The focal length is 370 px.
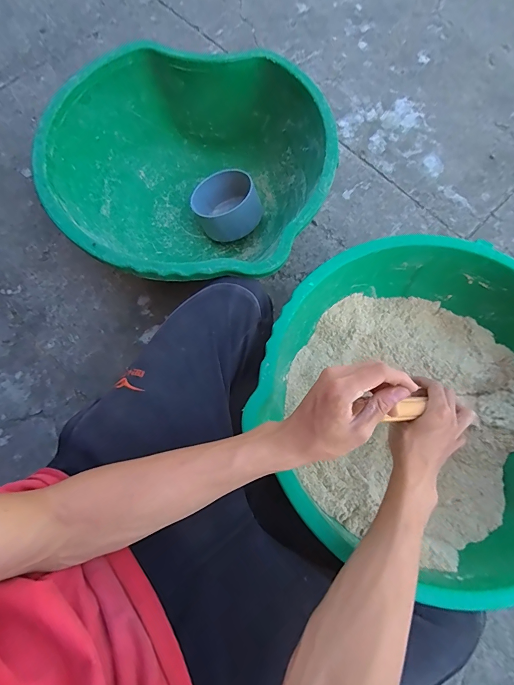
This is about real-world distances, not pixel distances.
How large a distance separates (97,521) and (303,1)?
1243 millimetres

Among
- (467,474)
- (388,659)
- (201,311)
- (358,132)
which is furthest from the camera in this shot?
(358,132)

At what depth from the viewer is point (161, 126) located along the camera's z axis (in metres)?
0.73

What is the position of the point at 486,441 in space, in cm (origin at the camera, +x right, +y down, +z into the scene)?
(33.8, 14.6, 53.9)

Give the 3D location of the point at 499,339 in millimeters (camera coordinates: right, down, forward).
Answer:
(391, -4, 592)

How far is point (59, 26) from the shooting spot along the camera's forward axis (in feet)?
3.09

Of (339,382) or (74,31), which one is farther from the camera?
(74,31)

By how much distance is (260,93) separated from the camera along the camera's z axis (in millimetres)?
665

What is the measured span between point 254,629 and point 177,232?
654mm

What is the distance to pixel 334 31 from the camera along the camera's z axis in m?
0.92

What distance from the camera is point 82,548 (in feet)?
1.09

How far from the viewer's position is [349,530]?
463 mm

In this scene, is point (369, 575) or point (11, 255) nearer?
point (369, 575)

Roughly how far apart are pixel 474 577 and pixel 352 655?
8.65 inches

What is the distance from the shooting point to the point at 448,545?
0.48 m

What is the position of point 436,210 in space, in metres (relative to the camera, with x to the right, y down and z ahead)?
(0.374, -0.276, 0.765)

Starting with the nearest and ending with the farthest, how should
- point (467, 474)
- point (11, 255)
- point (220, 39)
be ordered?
point (467, 474), point (11, 255), point (220, 39)

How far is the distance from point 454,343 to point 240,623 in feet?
1.65

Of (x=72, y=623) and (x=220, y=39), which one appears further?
(x=220, y=39)

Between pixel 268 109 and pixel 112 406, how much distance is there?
60.3 centimetres

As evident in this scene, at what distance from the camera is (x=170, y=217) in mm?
750

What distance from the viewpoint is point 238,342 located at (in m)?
0.48

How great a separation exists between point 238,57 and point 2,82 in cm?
63.0
